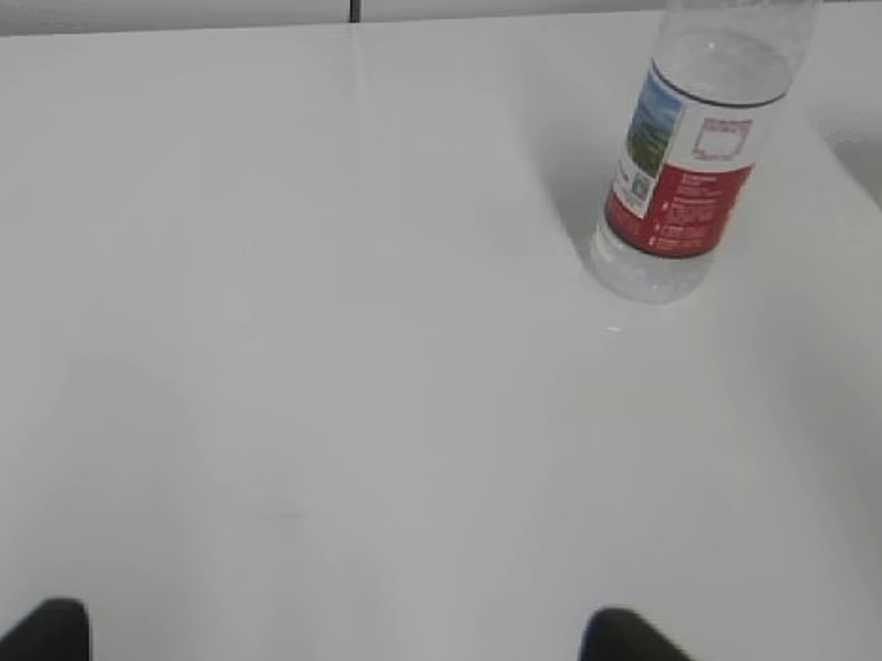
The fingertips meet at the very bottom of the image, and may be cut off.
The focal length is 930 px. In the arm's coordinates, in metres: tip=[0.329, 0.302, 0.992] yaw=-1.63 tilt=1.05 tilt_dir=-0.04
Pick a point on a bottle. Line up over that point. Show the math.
Bottle: pixel (735, 35)
Spot straight below the gripper: below the picture
Offset right in the picture ≈ 0.158 m
Offset up in the picture ≈ 0.306 m
Picture right, in the arm's axes = (cos(yaw), sin(yaw)) = (cos(-1.63), sin(-1.63)) = (-0.059, -0.998)
Picture up, in the arm's axes = (-sin(yaw), cos(yaw)) = (0.998, -0.059)
Move = offset right × picture right + offset up × picture up = 0.158 × (-0.059, -0.998) + 0.306 × (0.998, -0.059) = (0.296, -0.176) m
Goal = tip + move = (0.329, 0.302) + (0.296, -0.176) = (0.625, 0.126) m
Length of the move = √(0.296² + (-0.176)²) = 0.344 m
Already lined up (within 0.02 m)? 0.344 ≥ 0.02, so no
